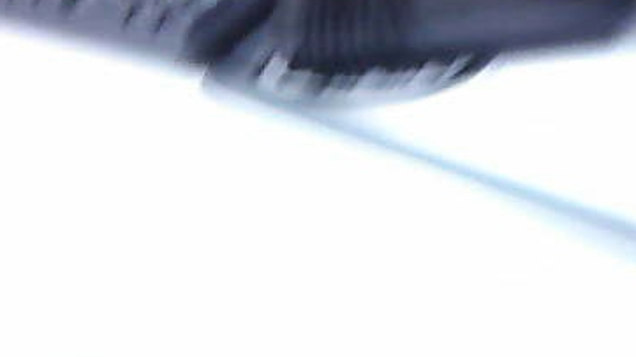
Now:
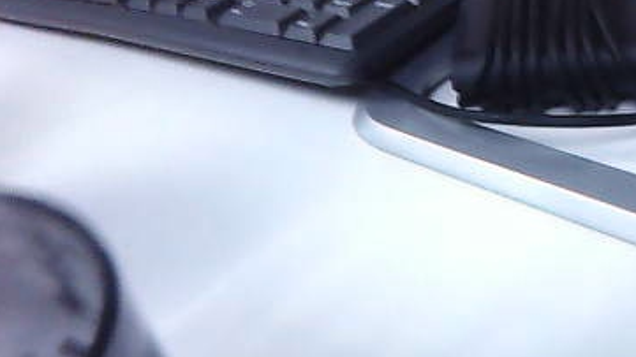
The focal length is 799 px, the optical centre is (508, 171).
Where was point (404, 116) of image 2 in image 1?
[240, 92]
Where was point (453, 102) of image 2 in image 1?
[282, 76]
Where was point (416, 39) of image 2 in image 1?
[248, 20]
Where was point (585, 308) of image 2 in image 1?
[377, 246]
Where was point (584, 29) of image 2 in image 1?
[381, 10]
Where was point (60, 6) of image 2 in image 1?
out of view
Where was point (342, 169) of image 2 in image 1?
[192, 141]
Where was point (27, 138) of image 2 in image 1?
out of view
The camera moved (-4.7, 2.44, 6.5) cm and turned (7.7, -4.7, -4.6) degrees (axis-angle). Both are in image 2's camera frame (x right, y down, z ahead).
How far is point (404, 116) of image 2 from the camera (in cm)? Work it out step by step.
Same point in image 1: (240, 92)
Lens distortion: small
Without the rotation = (240, 92) rotated by (-7.7, 4.7, 4.6) degrees = (315, 182)
Parallax in x = 315 - 404 = -89 px
Pixels from centre = 315 - 508 = -193 px
Depth = (focal length × move right - pixels from centre × move ahead) / parallax = (799 × (-4.7) - (-193) × 6.5) / (-89) = (-3755.3 - (-1254.5)) / (-89) = -2500.8 / (-89) = 28.1 cm
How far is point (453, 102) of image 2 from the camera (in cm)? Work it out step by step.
Same point in image 1: (282, 76)
Lens distortion: small
Without the rotation = (282, 76) rotated by (-7.7, 4.7, 4.6) degrees = (357, 170)
Parallax in x = 357 - 453 = -96 px
Pixels from centre = 357 - 508 = -151 px
Depth = (focal length × move right - pixels from centre × move ahead) / parallax = (799 × (-4.7) - (-151) × 6.5) / (-96) = (-3755.3 - (-981.5)) / (-96) = -2773.8 / (-96) = 28.9 cm
